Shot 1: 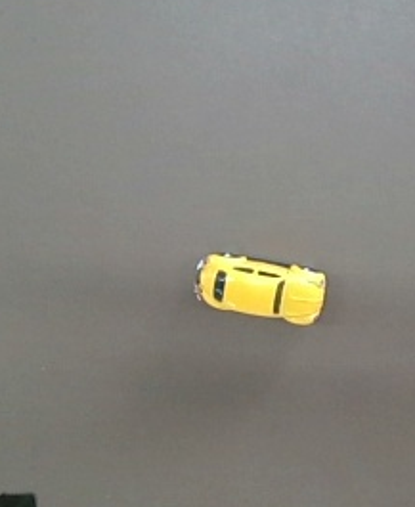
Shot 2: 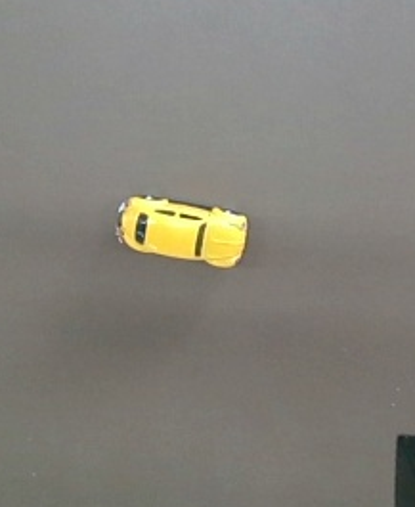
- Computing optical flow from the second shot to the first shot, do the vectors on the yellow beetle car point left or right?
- Right.
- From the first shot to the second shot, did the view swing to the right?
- Yes.
